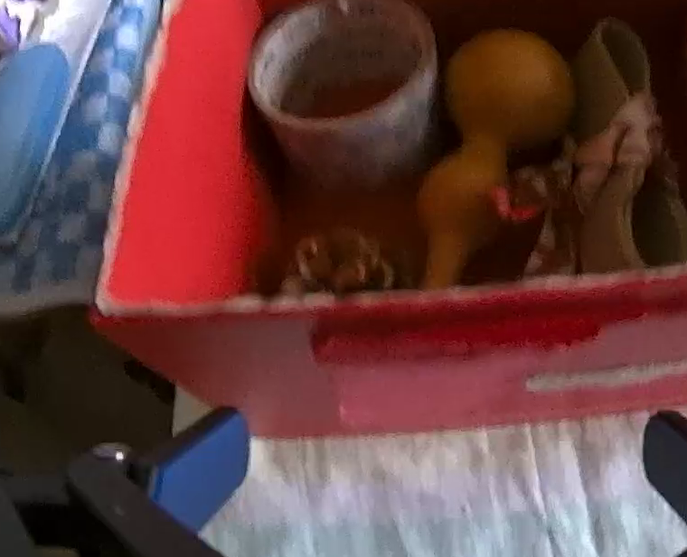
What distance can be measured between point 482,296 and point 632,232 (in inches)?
5.18

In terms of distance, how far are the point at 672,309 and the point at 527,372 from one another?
5.4cm

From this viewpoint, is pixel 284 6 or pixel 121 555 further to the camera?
pixel 284 6

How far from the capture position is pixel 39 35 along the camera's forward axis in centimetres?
45.4

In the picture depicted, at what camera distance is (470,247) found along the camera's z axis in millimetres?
253

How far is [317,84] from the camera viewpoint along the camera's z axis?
324 mm

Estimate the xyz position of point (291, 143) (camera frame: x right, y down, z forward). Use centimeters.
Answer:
(-2.2, -5.5, 27.2)

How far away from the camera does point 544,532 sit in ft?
0.75

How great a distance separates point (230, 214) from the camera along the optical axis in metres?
0.25

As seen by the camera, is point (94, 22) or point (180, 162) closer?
point (180, 162)

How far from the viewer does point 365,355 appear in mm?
157

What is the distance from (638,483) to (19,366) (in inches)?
30.42

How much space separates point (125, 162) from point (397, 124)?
0.386ft

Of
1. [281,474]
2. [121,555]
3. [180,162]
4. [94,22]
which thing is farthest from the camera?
[94,22]

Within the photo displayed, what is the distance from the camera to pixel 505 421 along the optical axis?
0.789ft

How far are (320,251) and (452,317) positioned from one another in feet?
0.37

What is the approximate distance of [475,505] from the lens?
239 mm

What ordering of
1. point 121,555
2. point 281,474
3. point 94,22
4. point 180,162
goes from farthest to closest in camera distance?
point 94,22, point 281,474, point 180,162, point 121,555

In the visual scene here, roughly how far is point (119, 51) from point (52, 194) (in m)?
0.11

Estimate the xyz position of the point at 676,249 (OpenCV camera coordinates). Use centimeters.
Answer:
(12.2, -1.0, 22.7)

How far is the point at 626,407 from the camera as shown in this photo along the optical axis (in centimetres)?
22.8

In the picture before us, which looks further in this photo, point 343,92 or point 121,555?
point 343,92

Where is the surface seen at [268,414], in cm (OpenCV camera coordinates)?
(-2.7, 4.7, 23.2)
